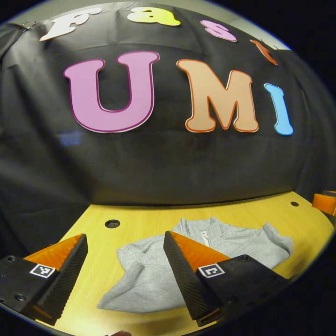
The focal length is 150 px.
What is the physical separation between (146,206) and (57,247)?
1.760ft

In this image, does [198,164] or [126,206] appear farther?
[126,206]

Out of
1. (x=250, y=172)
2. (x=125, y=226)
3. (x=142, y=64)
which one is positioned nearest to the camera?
(x=142, y=64)

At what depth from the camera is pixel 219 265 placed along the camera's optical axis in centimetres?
7.2

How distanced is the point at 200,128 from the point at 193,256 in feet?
1.450

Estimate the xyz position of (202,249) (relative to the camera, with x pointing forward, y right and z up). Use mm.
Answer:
(105, 33, -74)

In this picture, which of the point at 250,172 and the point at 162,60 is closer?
the point at 162,60

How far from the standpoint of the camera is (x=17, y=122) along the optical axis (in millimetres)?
293

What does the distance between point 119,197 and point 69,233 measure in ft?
0.789

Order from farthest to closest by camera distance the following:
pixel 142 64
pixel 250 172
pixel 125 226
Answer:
pixel 250 172 > pixel 125 226 > pixel 142 64

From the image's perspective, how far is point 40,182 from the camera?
39.2cm

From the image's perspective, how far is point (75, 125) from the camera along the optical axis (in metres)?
0.387

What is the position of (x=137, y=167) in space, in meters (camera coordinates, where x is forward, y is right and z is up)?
(0.476, -0.097, 0.003)

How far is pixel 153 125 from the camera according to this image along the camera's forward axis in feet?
1.422

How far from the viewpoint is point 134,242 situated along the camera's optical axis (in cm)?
38.6

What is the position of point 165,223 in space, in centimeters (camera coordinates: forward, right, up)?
(50.1, 0.1, -22.2)

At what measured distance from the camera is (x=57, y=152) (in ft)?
1.292

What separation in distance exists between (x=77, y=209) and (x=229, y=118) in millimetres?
695

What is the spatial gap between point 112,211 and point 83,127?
39.0 cm

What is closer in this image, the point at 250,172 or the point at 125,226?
the point at 125,226

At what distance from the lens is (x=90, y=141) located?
0.416 metres

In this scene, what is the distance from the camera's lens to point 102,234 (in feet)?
1.349

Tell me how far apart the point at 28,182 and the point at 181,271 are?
587 mm
